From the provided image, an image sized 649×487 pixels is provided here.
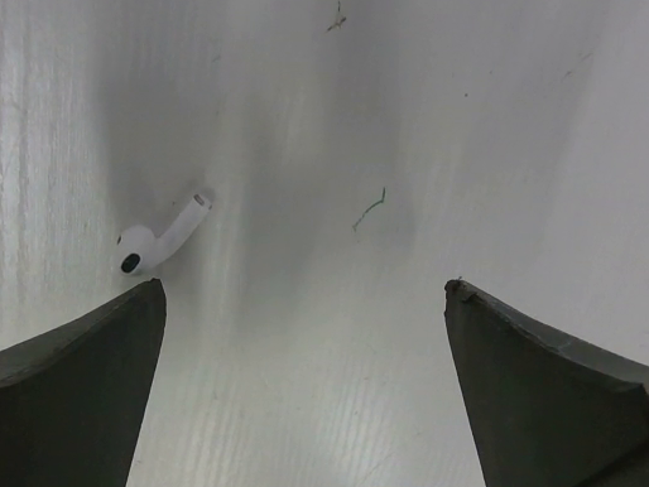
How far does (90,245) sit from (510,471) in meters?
0.124

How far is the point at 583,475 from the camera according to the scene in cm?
7.8

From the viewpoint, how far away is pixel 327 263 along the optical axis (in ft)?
0.548

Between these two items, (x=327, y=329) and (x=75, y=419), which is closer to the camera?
(x=75, y=419)

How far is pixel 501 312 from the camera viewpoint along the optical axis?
11.5 cm

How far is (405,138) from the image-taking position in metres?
0.155

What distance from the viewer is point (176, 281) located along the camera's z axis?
0.155 metres

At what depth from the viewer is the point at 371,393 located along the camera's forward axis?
19.9 cm

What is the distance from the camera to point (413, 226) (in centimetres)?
17.0

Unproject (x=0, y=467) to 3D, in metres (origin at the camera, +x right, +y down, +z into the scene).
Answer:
(-0.046, 0.032, 0.069)

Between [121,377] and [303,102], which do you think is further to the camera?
[303,102]

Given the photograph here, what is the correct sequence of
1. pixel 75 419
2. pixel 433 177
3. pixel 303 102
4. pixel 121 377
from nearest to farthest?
1. pixel 75 419
2. pixel 121 377
3. pixel 303 102
4. pixel 433 177

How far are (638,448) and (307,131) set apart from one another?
110 millimetres

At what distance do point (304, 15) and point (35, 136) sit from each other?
0.078 m

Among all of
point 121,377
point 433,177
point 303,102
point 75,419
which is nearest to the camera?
point 75,419

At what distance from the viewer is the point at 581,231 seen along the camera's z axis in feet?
0.633

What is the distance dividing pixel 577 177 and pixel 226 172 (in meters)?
0.126

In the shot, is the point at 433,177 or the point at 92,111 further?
the point at 433,177

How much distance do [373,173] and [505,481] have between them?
0.302 feet

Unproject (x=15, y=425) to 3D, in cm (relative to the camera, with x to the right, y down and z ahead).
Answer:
(-4.6, 2.7, 7.2)

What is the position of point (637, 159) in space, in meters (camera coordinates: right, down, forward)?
(0.116, -0.031, 0.185)

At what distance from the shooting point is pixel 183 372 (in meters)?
0.170

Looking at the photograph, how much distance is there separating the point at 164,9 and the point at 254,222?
2.53 inches
